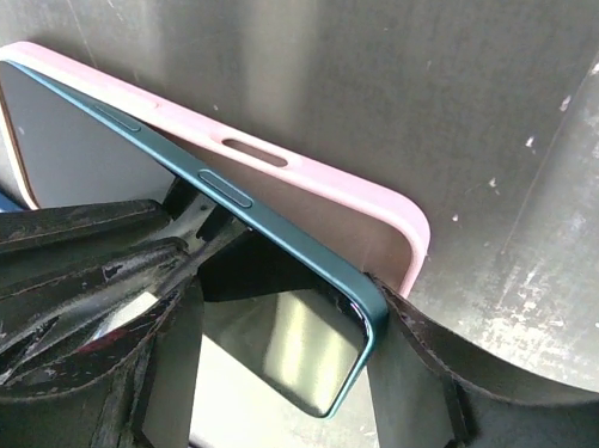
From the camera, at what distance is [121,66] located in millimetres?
141

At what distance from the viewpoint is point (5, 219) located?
0.103 metres

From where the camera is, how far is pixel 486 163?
112 mm

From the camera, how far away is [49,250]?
0.365 feet

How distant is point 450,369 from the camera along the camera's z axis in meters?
0.079

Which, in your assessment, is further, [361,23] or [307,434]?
[307,434]

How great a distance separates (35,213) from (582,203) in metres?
0.127

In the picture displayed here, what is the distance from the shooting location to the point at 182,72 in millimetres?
134

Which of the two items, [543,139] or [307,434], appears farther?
[307,434]

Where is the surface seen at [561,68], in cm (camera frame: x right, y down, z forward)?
(5.3, -3.2, 9.4)

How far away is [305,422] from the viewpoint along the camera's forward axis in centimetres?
22.5

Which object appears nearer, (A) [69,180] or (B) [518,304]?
(B) [518,304]

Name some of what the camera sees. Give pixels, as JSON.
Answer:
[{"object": "phone", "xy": [276, 343]}]

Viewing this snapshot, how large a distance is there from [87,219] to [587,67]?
116 millimetres

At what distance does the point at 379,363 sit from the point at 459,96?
68mm

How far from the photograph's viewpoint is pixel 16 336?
0.305 feet

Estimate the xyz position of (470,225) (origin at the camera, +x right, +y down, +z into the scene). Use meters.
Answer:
(0.045, 0.000, 0.124)

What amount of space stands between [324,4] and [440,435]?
0.091 meters
